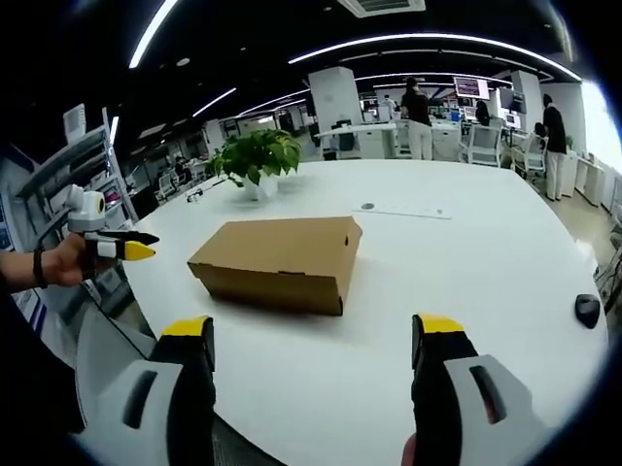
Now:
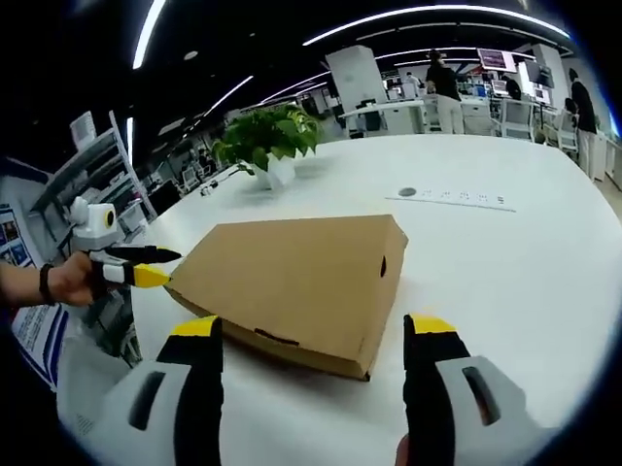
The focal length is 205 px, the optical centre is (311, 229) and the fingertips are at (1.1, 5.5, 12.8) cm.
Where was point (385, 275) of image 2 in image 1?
[347, 245]
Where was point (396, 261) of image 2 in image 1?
[354, 242]
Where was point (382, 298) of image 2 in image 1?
[346, 258]
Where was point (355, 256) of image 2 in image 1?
[325, 238]
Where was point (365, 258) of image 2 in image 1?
[333, 238]
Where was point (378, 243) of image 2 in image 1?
[342, 230]
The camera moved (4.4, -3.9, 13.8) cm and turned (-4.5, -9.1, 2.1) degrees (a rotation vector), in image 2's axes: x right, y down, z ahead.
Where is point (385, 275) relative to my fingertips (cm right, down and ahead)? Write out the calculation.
Match in image 1: (347, 245)
Lens distortion: small
Corrected for the turn = (347, 245) rotated by (4.5, 9.1, -2.1) degrees = (382, 227)
Parallax in y = 227 - 275 = -48 px
Pixels from centre = 227 - 229 = -2 px
Depth = (focal length * move down - pixels from centre * move ahead) / parallax = (205 * (-3.9) - (-2) * 13.8) / (-48) = (-799.5 - (-27.6)) / (-48) = -771.9 / (-48) = 16.1 cm
Right of the camera ≈ 6.1 cm
Down from the camera ≈ 3.8 cm
From the fingertips = (right, down, depth) - fingertips = (6.1, 3.8, 16.1) - (1.1, 5.5, 12.8) = (5.0, -1.7, 3.3) cm
Between the fingers? no
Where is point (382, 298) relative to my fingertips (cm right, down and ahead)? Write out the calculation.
Match in image 1: (346, 258)
Lens distortion: too large to triangulate
Depth ≈ 14.6 cm
Right of the camera ≈ 5.5 cm
Down from the camera ≈ 5.4 cm
From the fingertips = (right, down, depth) - fingertips = (5.5, 5.4, 14.6) - (1.1, 5.5, 12.8) = (4.4, -0.1, 1.8) cm
Between the fingers? no
